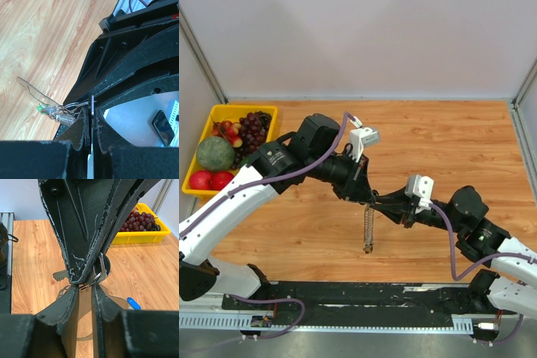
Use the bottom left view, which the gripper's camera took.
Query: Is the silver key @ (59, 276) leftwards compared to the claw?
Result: Yes
